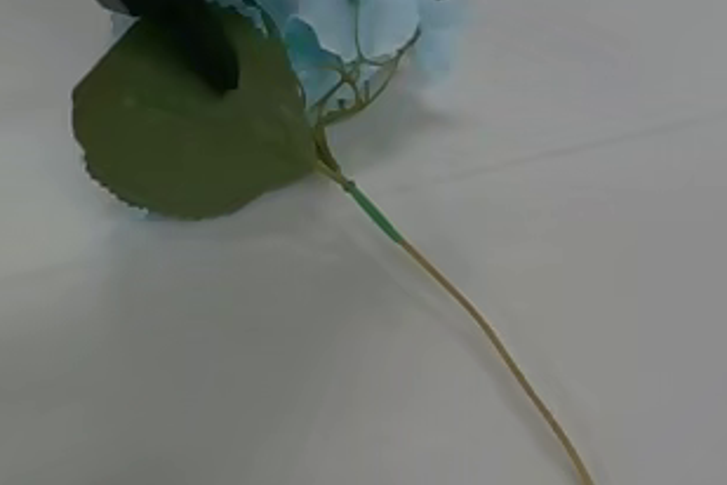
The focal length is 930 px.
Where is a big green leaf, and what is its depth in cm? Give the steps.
Position in the image: (139, 123)
Opposite edges: (80, 144), (299, 89)
Apparent span = √((299 - 80)² + (144 - 89)²) = 226 px
Real span ≈ 9.2 cm
Distance = focal length × real span / apparent span = 930 × 9.2 / 226 = 37.9 cm
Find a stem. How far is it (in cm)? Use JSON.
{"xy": [328, 165], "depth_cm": 41.3}
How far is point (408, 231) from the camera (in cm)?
40.3
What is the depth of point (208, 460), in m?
0.371
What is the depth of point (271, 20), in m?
0.379
